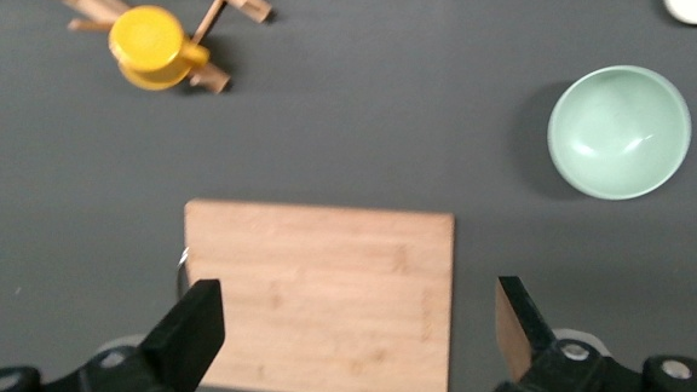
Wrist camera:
The mint-green bowl is roughly 135 mm across.
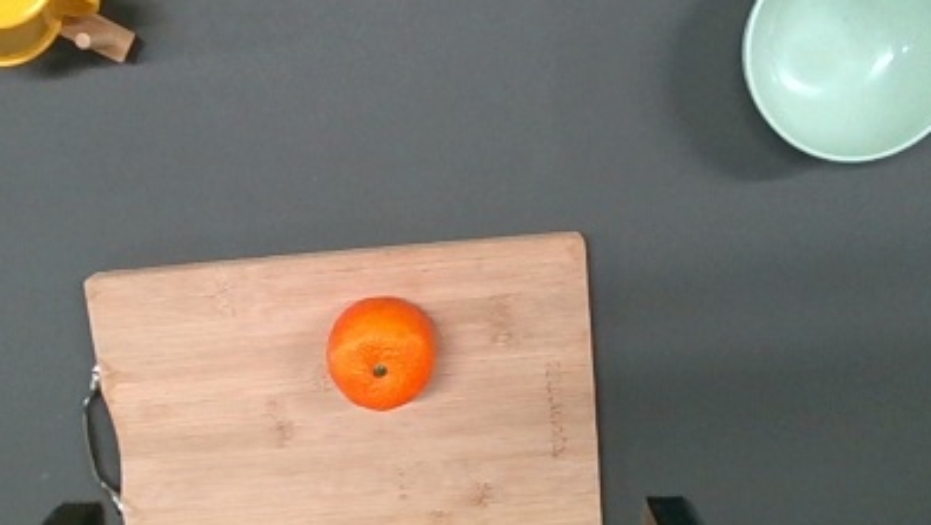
The orange is roughly 68 mm across.
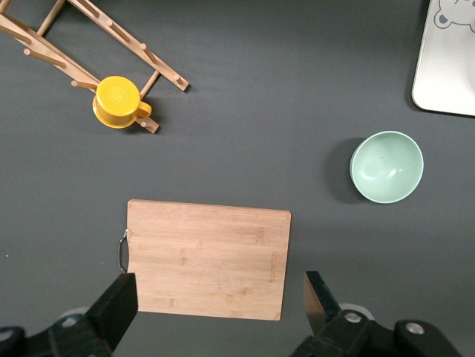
The wooden cutting board is roughly 325 mm across.
